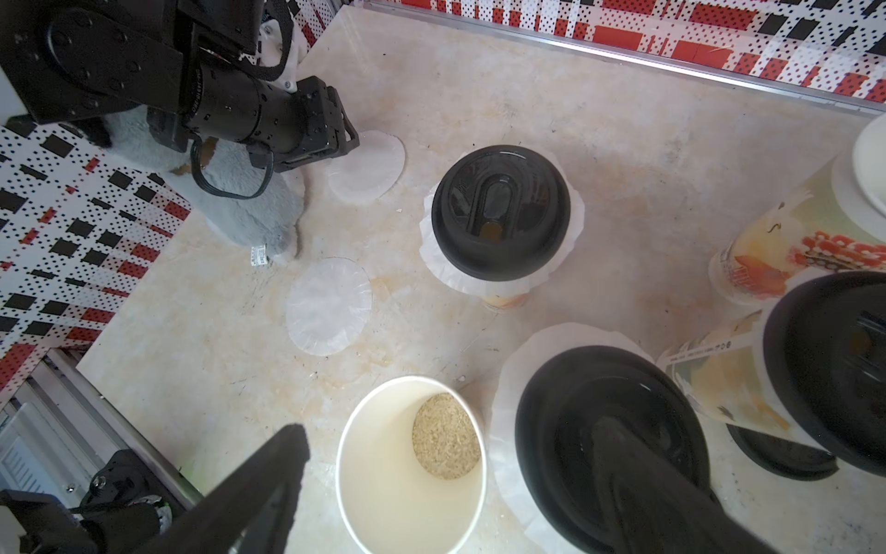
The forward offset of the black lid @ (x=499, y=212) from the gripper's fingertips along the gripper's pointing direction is 126 mm.
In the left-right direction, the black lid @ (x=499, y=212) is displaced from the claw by 32 mm to the right.
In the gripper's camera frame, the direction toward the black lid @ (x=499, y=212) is up.
